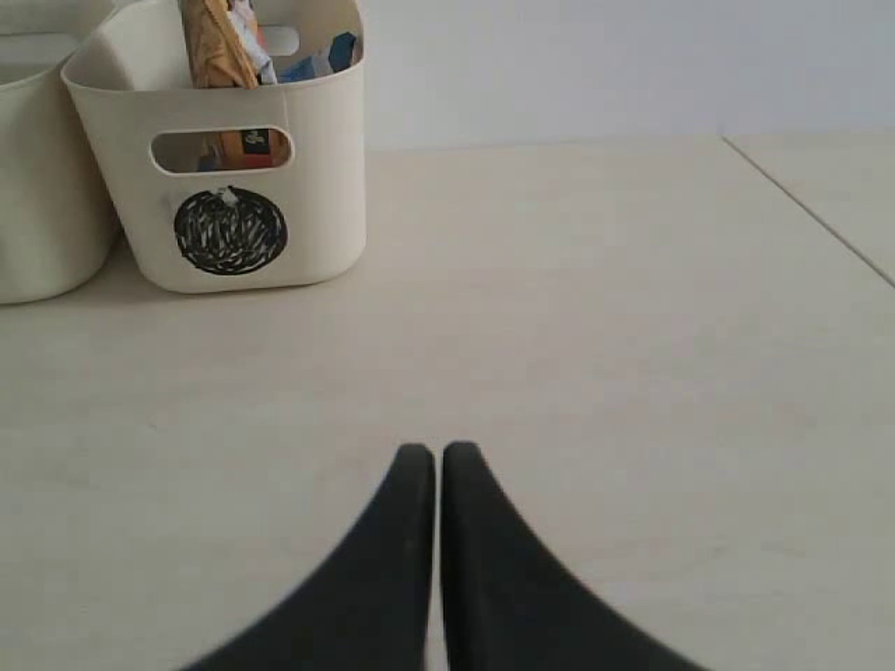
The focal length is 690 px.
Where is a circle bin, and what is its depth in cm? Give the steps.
Pixel: (329, 167)
Edge pixels: (91, 148), (363, 144)
Span in pixels = sqrt((363 - 91)^2 + (148 - 144)^2) = 272 px
Actual span ≈ 16.1 cm
Depth = focal length * actual span / span in pixels = 690 * 16.1 / 272 = 40.8 cm
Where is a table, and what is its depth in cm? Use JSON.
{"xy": [811, 208], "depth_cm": 56.6}
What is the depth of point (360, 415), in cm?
37.8
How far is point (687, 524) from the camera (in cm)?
31.7
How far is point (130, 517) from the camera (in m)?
0.324
